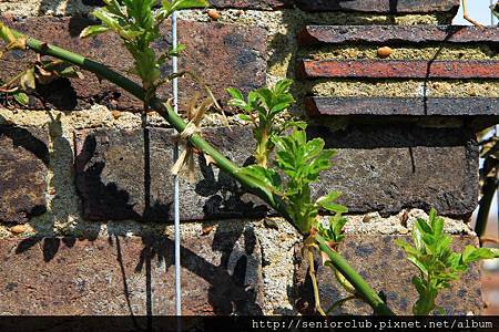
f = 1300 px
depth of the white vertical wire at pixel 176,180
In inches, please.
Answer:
27.1 inches
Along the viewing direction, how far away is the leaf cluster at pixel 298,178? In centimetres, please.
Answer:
66.3 centimetres
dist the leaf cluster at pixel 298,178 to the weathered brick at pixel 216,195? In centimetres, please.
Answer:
5.9 centimetres
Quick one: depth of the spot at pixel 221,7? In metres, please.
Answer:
0.717 metres
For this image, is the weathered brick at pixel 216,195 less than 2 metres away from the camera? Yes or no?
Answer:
Yes
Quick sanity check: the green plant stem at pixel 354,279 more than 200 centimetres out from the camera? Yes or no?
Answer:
No
